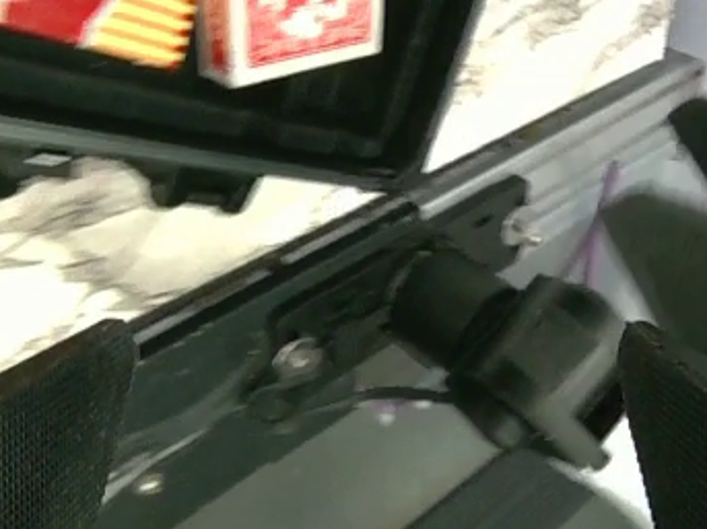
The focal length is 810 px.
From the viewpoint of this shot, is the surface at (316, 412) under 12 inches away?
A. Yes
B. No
B
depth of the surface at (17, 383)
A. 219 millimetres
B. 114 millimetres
B
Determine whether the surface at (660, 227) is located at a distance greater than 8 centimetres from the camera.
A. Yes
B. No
A
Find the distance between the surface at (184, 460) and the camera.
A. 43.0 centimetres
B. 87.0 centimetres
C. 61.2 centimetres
A
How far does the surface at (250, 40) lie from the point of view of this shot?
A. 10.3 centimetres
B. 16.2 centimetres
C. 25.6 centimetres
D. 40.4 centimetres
C
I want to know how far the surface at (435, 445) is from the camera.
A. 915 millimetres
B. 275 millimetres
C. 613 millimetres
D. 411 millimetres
C
